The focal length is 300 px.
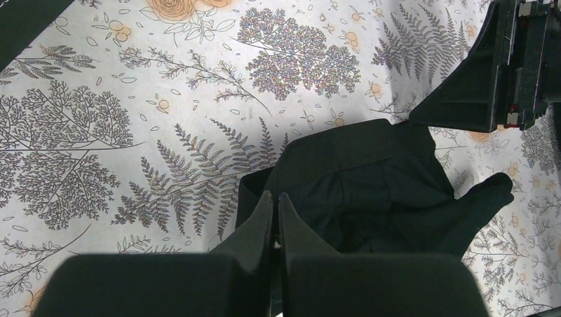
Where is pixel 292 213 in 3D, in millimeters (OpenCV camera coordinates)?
(4, 21, 115)

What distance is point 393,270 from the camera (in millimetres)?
34

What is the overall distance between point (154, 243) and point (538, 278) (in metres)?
0.451

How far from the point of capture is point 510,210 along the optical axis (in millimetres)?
368

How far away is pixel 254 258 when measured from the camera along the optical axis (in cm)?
7.4

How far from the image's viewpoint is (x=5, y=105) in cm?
21.0

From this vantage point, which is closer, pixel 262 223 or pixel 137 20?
pixel 262 223

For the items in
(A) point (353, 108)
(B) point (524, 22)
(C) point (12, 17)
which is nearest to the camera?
(C) point (12, 17)

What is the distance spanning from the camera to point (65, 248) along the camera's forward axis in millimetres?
211

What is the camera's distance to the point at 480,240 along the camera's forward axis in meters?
0.346

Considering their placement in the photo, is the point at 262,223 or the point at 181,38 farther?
the point at 181,38

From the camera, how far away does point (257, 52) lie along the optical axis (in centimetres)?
27.9

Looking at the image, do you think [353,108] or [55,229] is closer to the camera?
[55,229]

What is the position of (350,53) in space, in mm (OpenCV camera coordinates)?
(73, -110, 314)

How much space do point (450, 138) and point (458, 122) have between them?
0.088 meters

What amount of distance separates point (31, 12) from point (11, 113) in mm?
70

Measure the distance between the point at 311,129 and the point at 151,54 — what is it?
0.500 ft

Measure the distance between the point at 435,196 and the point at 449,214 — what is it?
21 millimetres

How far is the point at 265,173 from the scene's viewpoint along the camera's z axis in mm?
257

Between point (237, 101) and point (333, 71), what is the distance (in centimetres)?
10.6

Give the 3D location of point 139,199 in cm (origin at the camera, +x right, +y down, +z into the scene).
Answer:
(-10.8, 3.2, 23.1)

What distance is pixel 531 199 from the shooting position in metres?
0.384

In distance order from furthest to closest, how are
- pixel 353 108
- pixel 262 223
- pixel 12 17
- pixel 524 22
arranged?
pixel 353 108 → pixel 524 22 → pixel 12 17 → pixel 262 223
